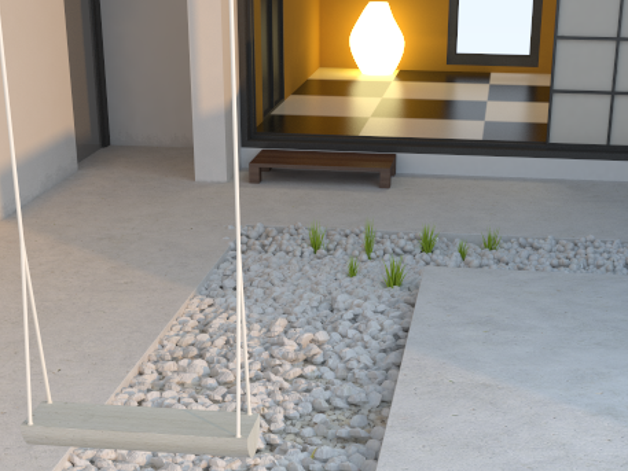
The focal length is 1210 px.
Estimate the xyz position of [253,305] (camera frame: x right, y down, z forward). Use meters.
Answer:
(-0.22, 0.25, 4.35)

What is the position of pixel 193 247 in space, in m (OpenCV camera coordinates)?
(-0.50, 0.06, 5.07)

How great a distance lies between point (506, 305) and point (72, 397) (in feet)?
4.99

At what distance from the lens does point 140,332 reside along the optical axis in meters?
4.07

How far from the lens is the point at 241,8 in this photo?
6.34m

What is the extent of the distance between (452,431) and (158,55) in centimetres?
424

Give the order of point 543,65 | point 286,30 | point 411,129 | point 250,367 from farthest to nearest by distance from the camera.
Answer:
point 543,65
point 286,30
point 411,129
point 250,367

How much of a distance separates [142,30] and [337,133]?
3.97 ft

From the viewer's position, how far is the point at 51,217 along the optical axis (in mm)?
5534

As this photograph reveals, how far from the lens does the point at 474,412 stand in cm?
328

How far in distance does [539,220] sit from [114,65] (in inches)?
107

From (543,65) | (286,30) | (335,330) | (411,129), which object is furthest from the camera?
(543,65)

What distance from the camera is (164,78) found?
696cm

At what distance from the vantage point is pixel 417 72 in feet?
29.5

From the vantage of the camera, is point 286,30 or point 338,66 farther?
point 338,66

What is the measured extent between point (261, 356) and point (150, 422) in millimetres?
1486

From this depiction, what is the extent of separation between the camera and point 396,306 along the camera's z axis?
440 centimetres

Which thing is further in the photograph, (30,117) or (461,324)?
(30,117)

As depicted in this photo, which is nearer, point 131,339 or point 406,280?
point 131,339

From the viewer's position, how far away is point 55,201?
5827 millimetres

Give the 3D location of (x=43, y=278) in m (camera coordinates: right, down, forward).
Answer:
(-1.02, 0.17, 4.66)

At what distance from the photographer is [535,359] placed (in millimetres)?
3668

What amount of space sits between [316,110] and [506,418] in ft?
14.4
